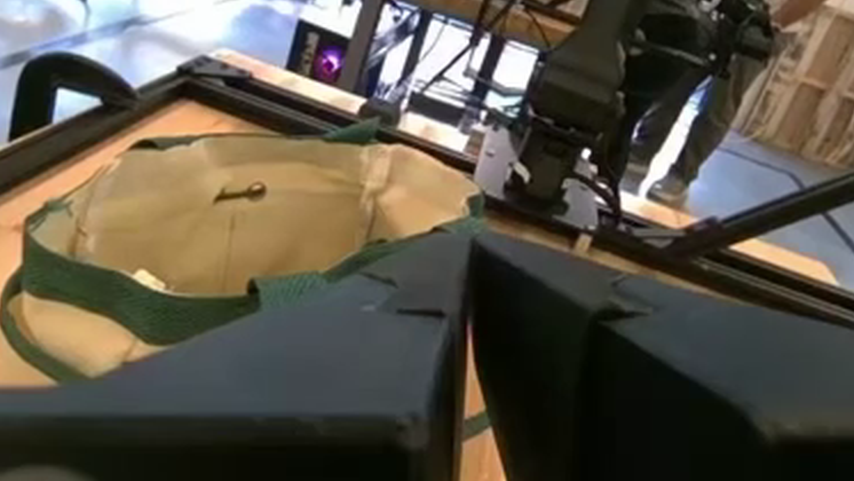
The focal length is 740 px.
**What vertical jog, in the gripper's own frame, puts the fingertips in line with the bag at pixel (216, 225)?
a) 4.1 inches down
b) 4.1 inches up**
a) 4.1 inches down

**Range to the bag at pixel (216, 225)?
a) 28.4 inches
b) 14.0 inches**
b) 14.0 inches

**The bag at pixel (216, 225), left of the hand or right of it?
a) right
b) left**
b) left

